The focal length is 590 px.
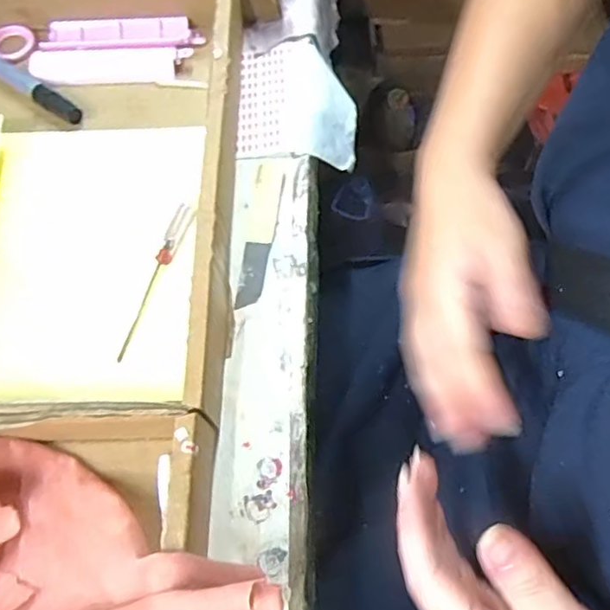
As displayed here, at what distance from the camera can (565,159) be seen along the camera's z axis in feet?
0.865

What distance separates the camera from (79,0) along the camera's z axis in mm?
479

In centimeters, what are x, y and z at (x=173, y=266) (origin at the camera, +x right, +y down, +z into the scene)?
(-8.8, -2.6, 40.6)

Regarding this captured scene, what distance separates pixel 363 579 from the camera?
0.468m

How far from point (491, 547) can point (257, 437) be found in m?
0.174

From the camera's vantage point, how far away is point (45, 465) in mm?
359

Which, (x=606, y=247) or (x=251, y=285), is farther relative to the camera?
(x=251, y=285)

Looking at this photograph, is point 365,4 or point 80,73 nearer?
point 80,73

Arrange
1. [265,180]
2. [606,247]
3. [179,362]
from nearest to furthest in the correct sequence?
1. [606,247]
2. [179,362]
3. [265,180]

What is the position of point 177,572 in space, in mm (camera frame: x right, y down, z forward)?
(-61, 129, 285)

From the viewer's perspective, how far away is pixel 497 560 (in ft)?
0.745

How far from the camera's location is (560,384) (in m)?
0.267

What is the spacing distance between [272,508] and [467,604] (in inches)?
5.54

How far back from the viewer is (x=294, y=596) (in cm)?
32.9

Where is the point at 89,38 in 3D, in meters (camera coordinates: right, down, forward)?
(-0.169, -0.209, 0.481)

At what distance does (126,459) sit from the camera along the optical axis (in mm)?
361

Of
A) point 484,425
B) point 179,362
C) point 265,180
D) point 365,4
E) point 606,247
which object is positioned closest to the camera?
point 606,247

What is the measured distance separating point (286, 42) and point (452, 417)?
339 mm

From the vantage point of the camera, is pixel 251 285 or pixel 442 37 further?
pixel 442 37

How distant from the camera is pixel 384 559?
473 mm

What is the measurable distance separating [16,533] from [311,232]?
0.261 meters

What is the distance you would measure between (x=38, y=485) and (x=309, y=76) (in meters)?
0.359

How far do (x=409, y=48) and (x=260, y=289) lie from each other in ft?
1.941
